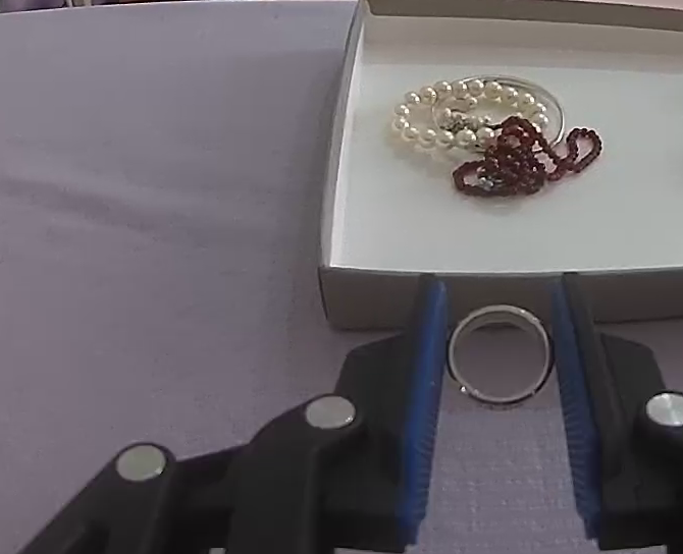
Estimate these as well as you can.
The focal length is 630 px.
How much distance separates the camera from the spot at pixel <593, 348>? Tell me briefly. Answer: In camera coordinates, the spot at pixel <593, 348> has a depth of 8.8 centimetres.
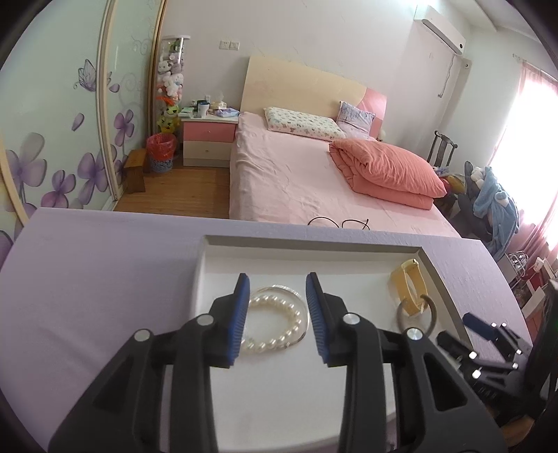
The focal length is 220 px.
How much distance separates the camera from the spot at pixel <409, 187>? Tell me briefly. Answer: In camera coordinates, the spot at pixel <409, 187> has a depth of 104.8 centimetres.
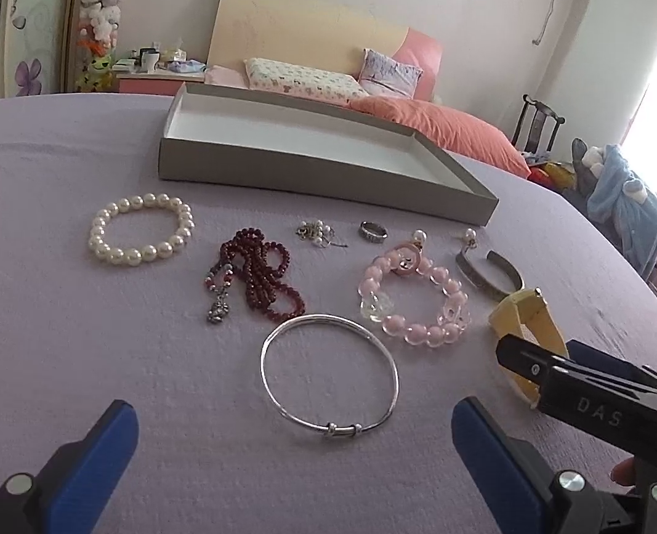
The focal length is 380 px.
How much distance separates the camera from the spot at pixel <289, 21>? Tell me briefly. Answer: In camera coordinates, the spot at pixel <289, 21> has a depth of 189.8 centimetres.
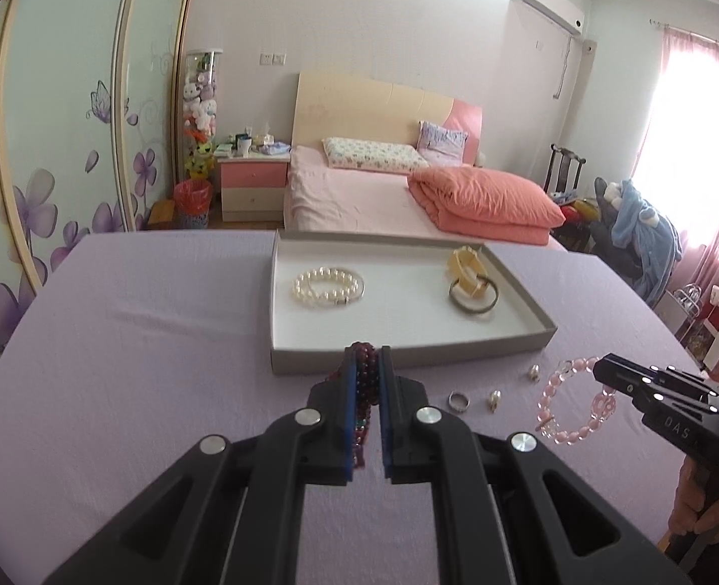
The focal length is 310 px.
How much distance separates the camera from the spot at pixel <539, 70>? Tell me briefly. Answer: In camera coordinates, the spot at pixel <539, 70> has a depth of 193.8 centimetres.
